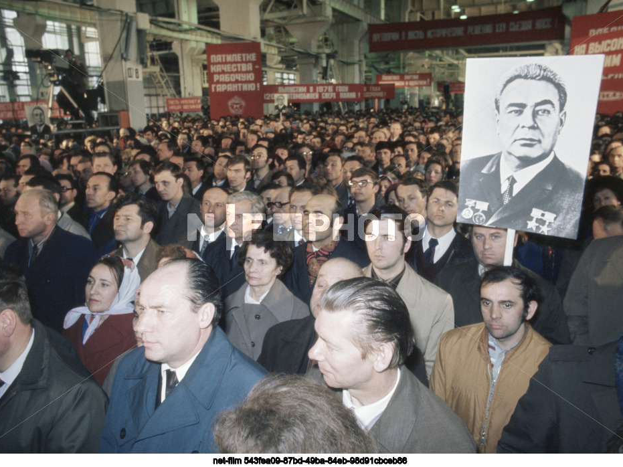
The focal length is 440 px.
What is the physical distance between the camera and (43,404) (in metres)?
1.82

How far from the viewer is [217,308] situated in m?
1.97

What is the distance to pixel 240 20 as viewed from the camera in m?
14.5

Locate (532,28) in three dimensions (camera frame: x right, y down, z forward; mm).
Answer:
(9539, -8864, 18866)

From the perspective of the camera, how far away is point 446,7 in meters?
35.3

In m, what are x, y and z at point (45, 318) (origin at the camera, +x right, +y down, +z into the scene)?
(-2.00, 0.63, 3.26)

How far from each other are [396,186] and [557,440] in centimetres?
317

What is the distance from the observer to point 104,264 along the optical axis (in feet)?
9.03

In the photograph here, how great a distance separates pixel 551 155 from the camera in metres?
2.34

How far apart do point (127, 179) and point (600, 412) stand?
602 centimetres

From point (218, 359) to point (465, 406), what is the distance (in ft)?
4.13

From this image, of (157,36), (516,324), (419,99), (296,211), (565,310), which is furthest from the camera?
(419,99)

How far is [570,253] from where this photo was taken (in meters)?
3.65

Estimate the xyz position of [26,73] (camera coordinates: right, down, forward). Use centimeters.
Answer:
(-1752, -981, 2670)

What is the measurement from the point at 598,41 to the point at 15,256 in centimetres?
842

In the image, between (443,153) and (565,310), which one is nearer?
(565,310)

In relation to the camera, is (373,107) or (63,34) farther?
(373,107)

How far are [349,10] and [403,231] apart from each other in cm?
2549

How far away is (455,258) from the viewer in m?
3.46

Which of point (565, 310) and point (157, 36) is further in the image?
point (157, 36)

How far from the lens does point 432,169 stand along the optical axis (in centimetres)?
564

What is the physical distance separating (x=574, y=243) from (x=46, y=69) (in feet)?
30.7

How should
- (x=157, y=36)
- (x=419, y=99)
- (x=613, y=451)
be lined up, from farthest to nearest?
(x=419, y=99), (x=157, y=36), (x=613, y=451)
